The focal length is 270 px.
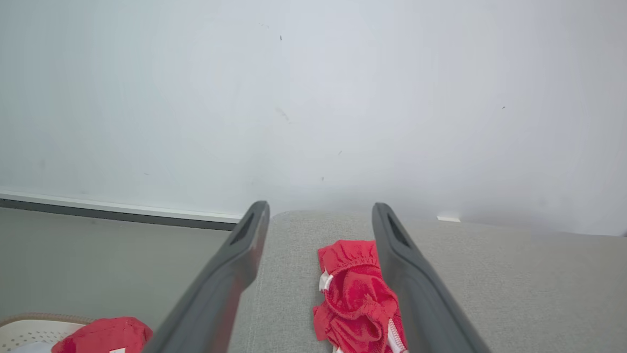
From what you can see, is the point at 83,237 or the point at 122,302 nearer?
the point at 122,302

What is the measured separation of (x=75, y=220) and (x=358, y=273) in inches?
35.81

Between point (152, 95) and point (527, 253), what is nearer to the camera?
point (527, 253)

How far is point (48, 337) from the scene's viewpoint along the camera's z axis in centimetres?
48.2

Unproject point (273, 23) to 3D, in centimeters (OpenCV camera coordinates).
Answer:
(-7.7, -29.6, 52.5)

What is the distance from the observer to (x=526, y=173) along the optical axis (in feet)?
2.376

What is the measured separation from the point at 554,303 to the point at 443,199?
1.434ft

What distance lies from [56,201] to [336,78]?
0.875m

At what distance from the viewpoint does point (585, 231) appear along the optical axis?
882 millimetres

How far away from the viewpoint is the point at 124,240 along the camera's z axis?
0.766m

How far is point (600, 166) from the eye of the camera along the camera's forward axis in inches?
27.81

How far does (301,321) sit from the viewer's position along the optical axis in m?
0.336

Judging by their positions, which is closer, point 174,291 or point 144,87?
point 144,87

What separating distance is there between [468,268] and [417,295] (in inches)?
17.57

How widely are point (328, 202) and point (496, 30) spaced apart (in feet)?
1.868

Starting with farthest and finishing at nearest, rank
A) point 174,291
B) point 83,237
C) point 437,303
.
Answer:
point 83,237 → point 174,291 → point 437,303

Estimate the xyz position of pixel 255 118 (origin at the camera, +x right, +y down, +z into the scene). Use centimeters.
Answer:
(-13.9, -13.7, 64.1)

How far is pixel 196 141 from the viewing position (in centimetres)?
67.5

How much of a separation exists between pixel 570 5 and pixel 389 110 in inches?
15.89

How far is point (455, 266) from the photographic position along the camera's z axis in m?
0.424

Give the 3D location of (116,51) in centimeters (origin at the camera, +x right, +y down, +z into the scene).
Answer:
(-40.4, -25.6, 55.4)

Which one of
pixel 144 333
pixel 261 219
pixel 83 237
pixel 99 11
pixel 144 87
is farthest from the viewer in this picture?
pixel 83 237

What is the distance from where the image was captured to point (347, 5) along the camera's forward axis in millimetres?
505
